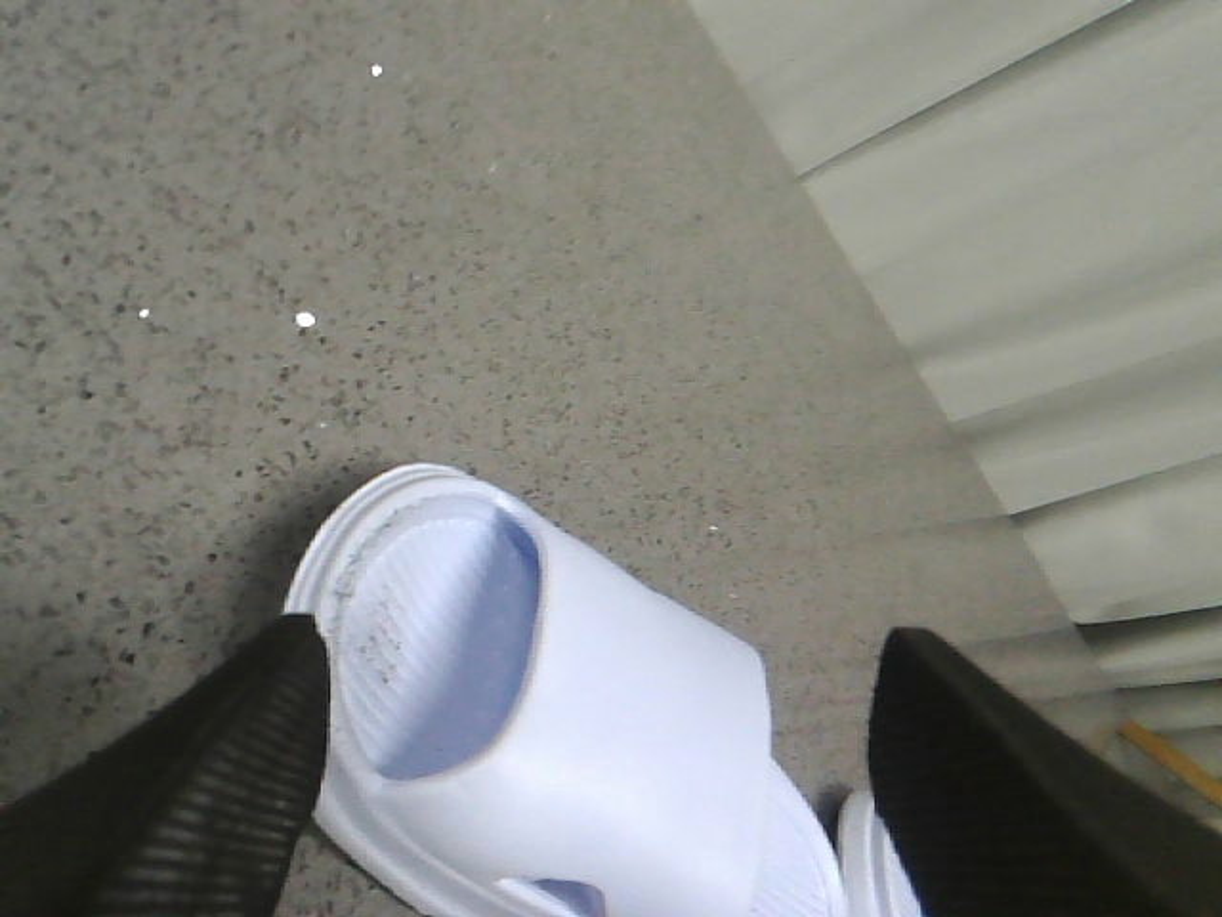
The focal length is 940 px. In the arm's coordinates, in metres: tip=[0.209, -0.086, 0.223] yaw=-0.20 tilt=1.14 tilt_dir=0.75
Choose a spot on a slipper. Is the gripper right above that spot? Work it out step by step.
Slipper: pixel (548, 746)
Spot straight below the gripper: (123, 754)
Gap right in the image ~ 0.064 m
Gap up in the image ~ 0.007 m
Image right, in the arm's axes = (cos(yaw), sin(yaw)) = (cos(-0.20), sin(-0.20)) = (0.980, -0.199)
Image up, in the arm's axes = (-sin(yaw), cos(yaw)) = (0.199, 0.980)
Move = gap right * image right + gap up * image up = 0.064 * (0.980, -0.199) + 0.007 * (0.199, 0.980) = (0.064, -0.006) m
Goal = tip + move = (0.209, -0.086) + (0.064, -0.006) = (0.273, -0.092) m
Length of the move = sqrt(0.064**2 + (-0.006)**2) = 0.064 m
Lined up (within 0.02 m)? 0.064 >= 0.02, so no
